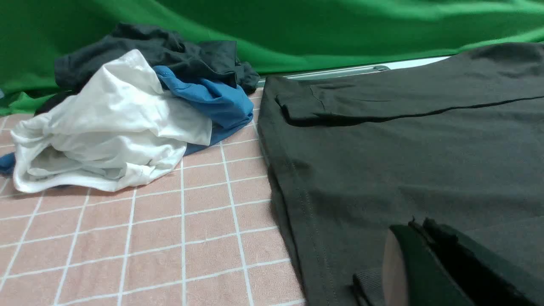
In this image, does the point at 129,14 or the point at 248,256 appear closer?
the point at 248,256

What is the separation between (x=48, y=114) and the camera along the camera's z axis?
40.7 centimetres

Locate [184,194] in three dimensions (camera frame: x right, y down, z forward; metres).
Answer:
(-0.090, 0.038, 0.390)

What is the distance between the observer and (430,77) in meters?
0.608

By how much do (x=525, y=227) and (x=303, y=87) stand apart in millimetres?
360

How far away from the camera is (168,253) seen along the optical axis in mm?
324

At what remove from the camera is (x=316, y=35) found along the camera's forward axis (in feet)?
2.048

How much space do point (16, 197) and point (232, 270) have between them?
25.9 centimetres

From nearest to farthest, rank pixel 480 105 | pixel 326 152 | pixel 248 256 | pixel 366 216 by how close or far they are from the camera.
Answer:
pixel 248 256
pixel 366 216
pixel 326 152
pixel 480 105

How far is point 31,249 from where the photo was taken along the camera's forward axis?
0.336 metres

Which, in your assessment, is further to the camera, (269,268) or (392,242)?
(269,268)

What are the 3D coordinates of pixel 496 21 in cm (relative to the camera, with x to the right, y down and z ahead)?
(38.9, -23.7, 67.2)

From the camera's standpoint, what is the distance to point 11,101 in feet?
1.931

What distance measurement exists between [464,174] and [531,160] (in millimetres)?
80

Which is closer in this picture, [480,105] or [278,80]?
[480,105]

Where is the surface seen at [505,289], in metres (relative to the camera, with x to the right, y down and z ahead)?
(0.051, 0.029, 0.085)

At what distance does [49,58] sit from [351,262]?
530mm

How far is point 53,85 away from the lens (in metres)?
0.592

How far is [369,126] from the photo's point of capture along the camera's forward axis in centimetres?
48.2

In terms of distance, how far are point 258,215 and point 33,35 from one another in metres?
0.447

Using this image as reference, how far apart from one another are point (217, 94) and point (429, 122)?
266mm

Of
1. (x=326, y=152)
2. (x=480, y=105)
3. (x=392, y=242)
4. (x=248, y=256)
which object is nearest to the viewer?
(x=392, y=242)

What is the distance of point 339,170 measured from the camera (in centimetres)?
40.9
